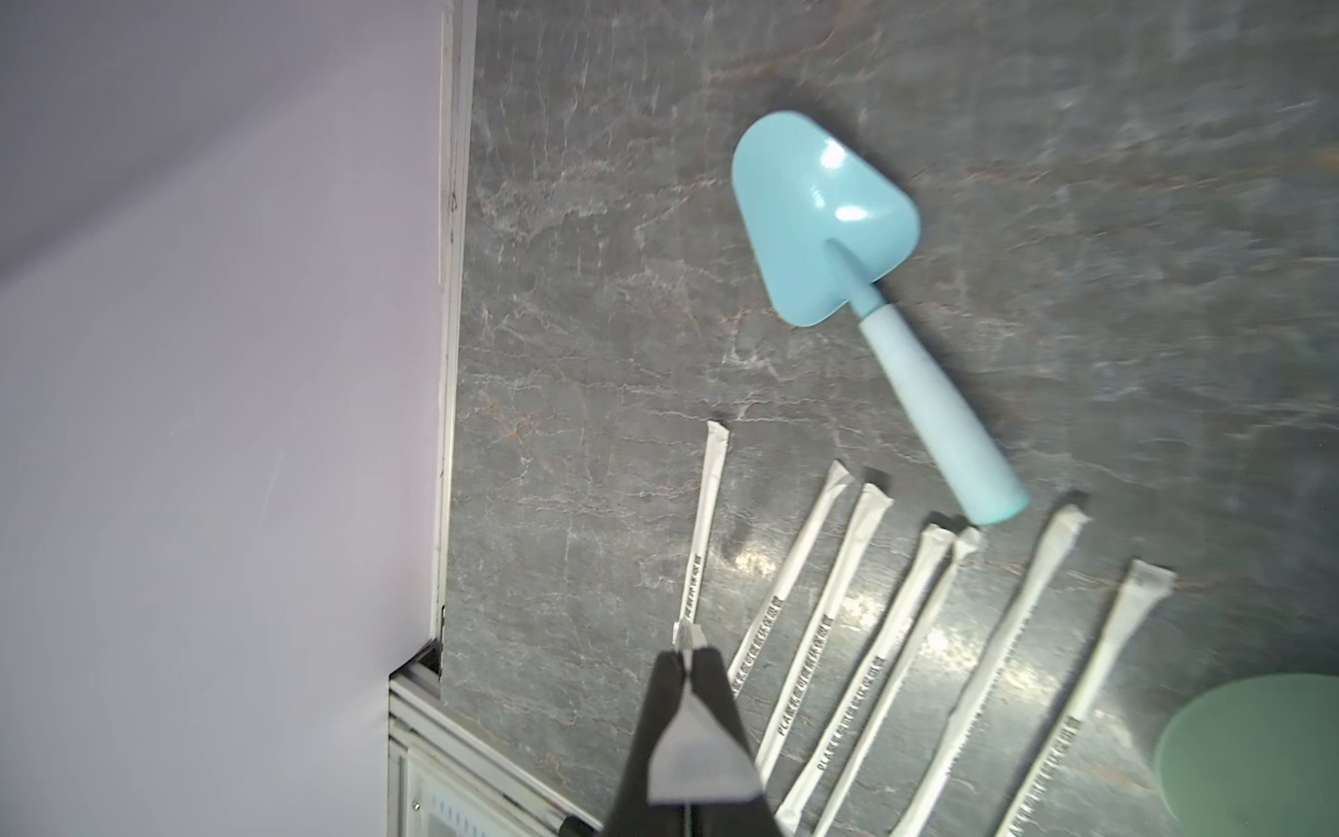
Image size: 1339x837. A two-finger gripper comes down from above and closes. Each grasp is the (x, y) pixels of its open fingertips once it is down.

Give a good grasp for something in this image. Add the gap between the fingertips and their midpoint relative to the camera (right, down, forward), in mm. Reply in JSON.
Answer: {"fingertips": [[824, 359], [951, 290]], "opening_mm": 63, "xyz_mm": [103, -40, 232]}

